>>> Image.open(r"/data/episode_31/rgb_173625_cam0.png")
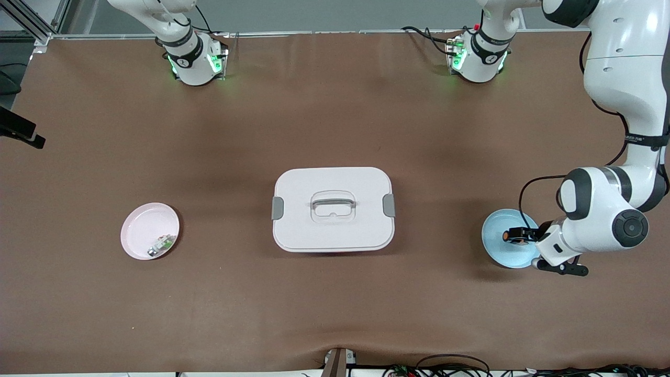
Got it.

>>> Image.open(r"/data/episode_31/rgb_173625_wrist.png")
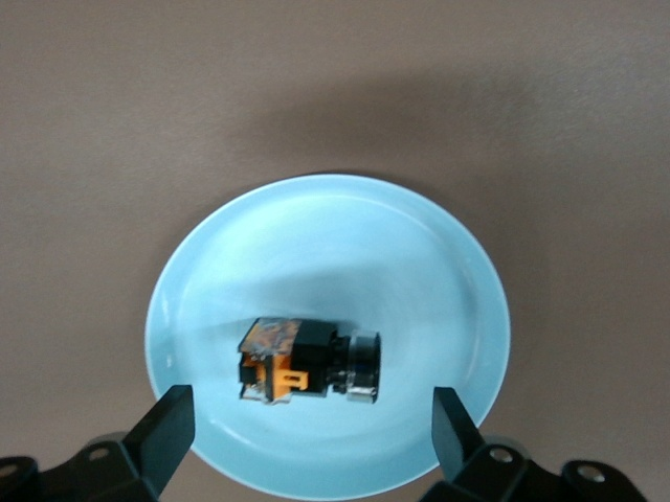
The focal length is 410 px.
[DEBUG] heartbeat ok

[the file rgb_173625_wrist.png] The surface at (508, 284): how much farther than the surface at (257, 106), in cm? 3.1
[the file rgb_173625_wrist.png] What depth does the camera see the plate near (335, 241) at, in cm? 20.5
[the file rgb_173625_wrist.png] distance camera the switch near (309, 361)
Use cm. 18.6
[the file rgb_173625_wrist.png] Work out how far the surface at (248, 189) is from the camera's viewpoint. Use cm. 20.1
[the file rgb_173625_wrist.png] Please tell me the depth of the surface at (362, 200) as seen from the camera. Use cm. 19.5
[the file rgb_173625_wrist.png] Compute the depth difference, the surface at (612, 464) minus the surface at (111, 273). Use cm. 4.8
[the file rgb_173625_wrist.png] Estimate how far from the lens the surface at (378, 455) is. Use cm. 24.0
